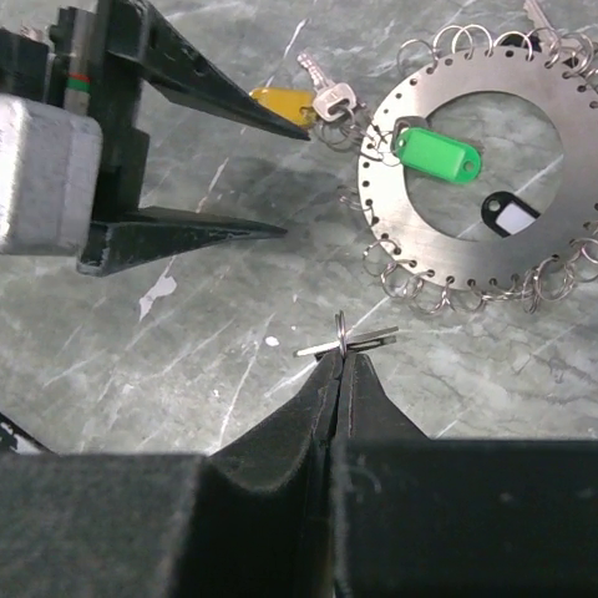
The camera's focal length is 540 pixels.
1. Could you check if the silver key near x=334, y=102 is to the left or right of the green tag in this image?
left
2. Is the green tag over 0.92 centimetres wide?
yep
